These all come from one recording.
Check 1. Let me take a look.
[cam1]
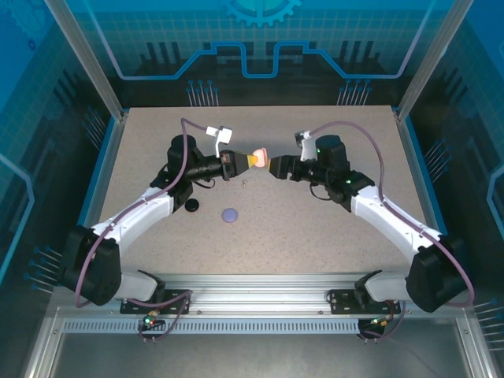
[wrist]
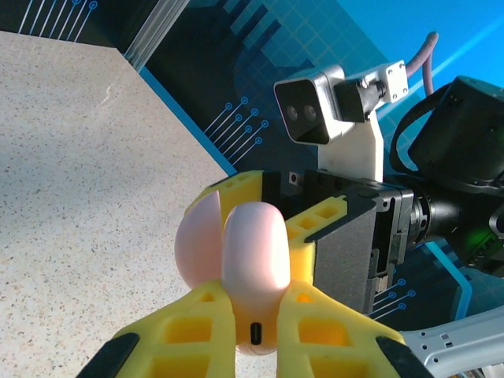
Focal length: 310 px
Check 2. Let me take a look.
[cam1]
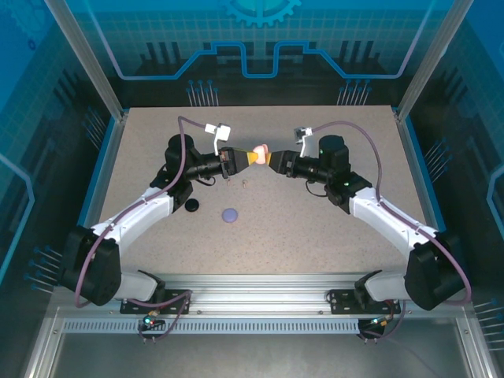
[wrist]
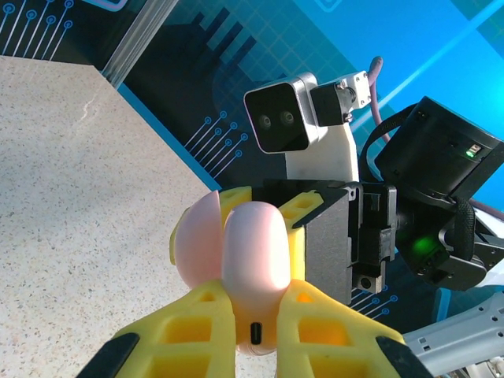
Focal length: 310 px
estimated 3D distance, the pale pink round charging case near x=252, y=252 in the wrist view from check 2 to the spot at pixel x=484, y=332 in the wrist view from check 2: 45.3 centimetres.
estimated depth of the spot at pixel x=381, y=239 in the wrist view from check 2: 15.9 centimetres.
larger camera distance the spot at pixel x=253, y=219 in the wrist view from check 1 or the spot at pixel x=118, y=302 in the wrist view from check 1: The spot at pixel x=118, y=302 in the wrist view from check 1.
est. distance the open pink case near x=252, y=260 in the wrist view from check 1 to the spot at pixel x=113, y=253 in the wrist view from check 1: 35.5 centimetres.
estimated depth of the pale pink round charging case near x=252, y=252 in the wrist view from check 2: 8.5 centimetres.
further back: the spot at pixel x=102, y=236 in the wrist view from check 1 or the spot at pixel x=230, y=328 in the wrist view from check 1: The spot at pixel x=102, y=236 in the wrist view from check 1.
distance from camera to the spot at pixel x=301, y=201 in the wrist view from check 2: 15.1 centimetres.
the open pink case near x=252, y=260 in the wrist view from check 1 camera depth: 8.3 centimetres.
